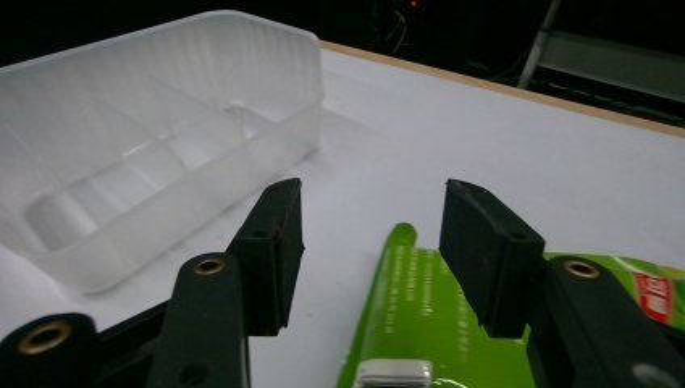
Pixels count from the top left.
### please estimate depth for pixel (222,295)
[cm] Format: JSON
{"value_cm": 6.1}

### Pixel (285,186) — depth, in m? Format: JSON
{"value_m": 0.098}

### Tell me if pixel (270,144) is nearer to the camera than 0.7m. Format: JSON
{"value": true}

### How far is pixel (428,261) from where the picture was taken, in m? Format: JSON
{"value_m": 0.182}

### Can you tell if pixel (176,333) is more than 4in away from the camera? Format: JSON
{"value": false}

